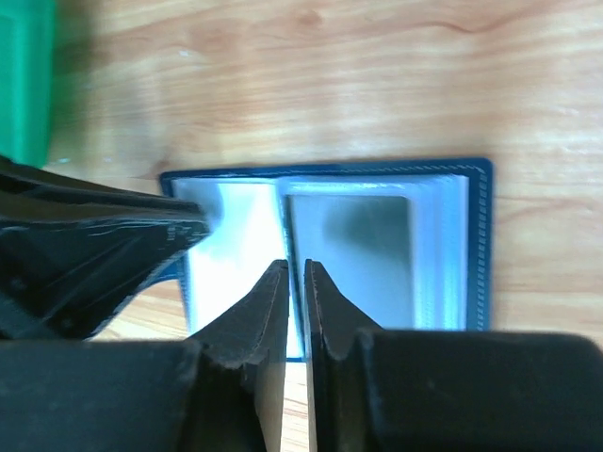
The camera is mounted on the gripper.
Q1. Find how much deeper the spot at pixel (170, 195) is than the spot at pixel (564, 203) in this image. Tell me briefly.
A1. 7.3 cm more distance.

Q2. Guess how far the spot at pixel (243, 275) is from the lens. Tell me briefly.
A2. 21.0 cm.

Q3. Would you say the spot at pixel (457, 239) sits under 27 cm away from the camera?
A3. Yes.

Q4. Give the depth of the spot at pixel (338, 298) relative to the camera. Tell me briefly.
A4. Close to 10.5 cm.

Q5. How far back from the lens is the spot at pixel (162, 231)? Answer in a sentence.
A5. I'd say 17.8 cm.

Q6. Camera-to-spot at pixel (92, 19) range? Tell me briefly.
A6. 19.9 cm, roughly.

